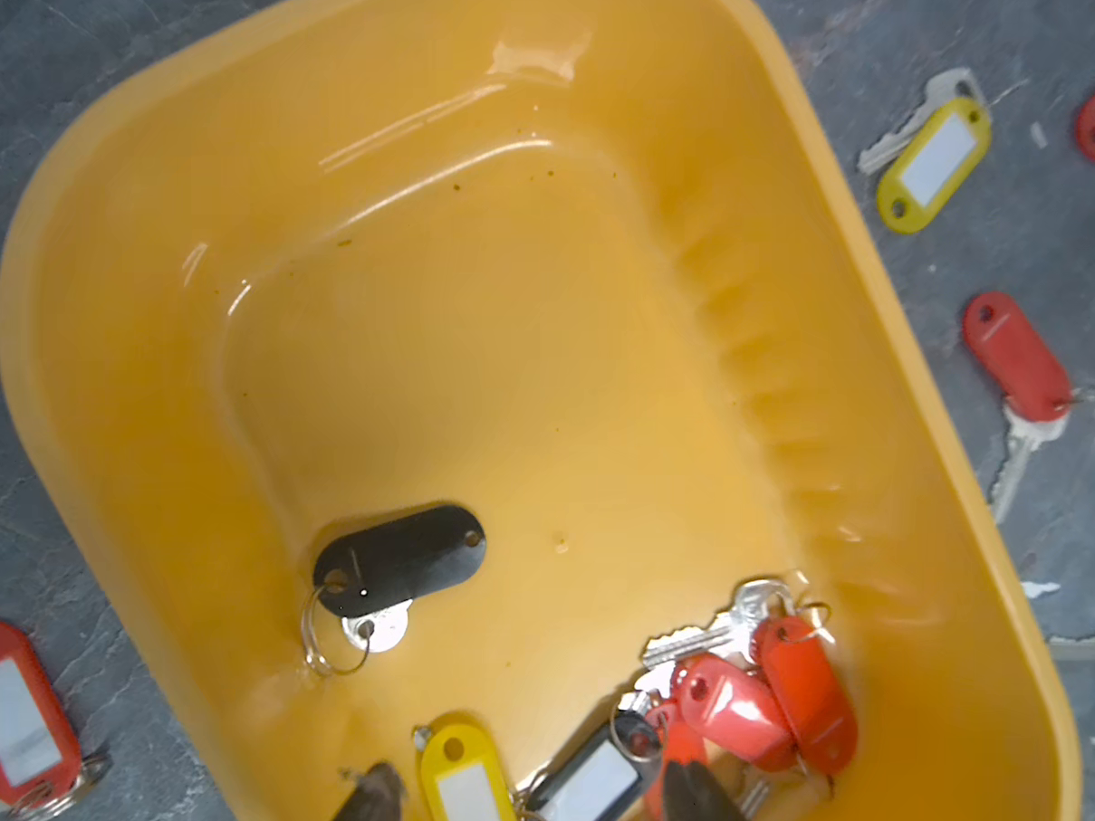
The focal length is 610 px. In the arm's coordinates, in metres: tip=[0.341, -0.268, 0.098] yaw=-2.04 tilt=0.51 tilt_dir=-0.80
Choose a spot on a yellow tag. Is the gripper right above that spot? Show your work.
Yellow tag: pixel (953, 138)
Going straight down, the gripper lands at: (482, 627)
Offset right in the image ≈ 0.160 m
Offset up in the image ≈ 0.147 m
Image right, in the arm's axes = (cos(yaw), sin(yaw)) = (cos(-2.04), sin(-2.04)) = (-0.452, -0.892)
Image up, in the arm's axes = (-sin(yaw), cos(yaw)) = (0.892, -0.452)
Move = offset right * image right + offset up * image up = 0.160 * (-0.452, -0.892) + 0.147 * (0.892, -0.452) = (0.059, -0.209) m
New position = tip + move = (0.341, -0.268) + (0.059, -0.209) = (0.400, -0.477) m
Distance to move = sqrt(0.059^2 + (-0.209)^2) = 0.217 m
Lined up (within 0.02 m)? 0.217 >= 0.02, so no
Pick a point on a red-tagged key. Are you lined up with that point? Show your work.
Red-tagged key: pixel (1002, 338)
Going straight down, the gripper lands at: (482, 627)
Offset right in the image ≈ 0.182 m
Offset up in the image ≈ 0.084 m
Image right, in the arm's axes = (cos(yaw), sin(yaw)) = (cos(-2.04), sin(-2.04)) = (-0.452, -0.892)
Image up, in the arm's axes = (-sin(yaw), cos(yaw)) = (0.892, -0.452)
Move = offset right * image right + offset up * image up = 0.182 * (-0.452, -0.892) + 0.084 * (0.892, -0.452) = (-0.007, -0.200) m
New position = tip + move = (0.341, -0.268) + (-0.007, -0.200) = (0.334, -0.468) m
Distance to move = sqrt((-0.007)^2 + (-0.200)^2) = 0.200 m
Lined up (within 0.02 m)? 0.200 >= 0.02, so no
